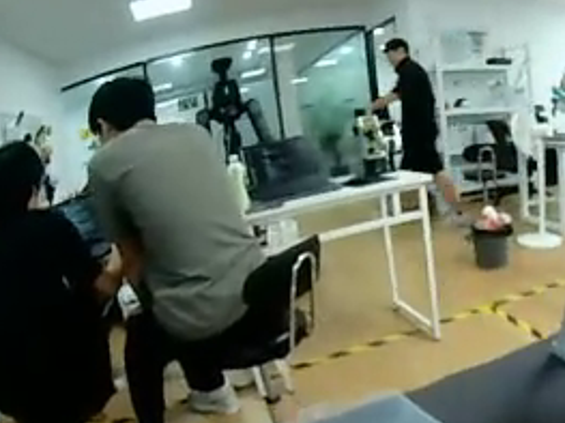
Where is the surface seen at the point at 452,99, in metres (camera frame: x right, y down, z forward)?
(1.698, -1.249, 4.550)

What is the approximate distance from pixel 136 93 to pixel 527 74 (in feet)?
14.889

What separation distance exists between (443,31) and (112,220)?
429.4cm

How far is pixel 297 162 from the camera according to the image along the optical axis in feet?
6.516

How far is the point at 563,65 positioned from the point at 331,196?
4585 millimetres

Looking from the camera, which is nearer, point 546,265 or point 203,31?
point 546,265

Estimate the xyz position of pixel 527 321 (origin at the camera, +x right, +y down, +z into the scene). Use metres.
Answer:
(1.131, 0.490, 1.855)

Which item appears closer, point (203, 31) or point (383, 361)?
point (383, 361)

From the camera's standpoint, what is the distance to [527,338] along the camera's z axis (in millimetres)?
1711

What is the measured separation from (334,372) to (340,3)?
487.9 cm

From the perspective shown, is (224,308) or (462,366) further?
(462,366)

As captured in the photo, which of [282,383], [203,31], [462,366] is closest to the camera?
[462,366]

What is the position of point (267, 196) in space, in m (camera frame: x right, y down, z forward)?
(-0.064, -0.063, 1.896)

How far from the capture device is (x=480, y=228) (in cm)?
251.7

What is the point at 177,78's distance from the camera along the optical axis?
5.529m

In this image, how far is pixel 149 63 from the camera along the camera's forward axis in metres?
5.415

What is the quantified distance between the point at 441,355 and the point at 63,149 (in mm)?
4690

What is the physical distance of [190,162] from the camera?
1262 millimetres

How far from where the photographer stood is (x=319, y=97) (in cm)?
582.8

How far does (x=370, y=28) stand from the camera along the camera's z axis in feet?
18.438

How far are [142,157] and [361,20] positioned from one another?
5.191 metres

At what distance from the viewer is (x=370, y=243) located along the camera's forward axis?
140.74 inches

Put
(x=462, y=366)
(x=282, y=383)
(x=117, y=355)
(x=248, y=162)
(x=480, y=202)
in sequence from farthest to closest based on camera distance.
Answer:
(x=480, y=202) > (x=117, y=355) > (x=248, y=162) > (x=282, y=383) > (x=462, y=366)
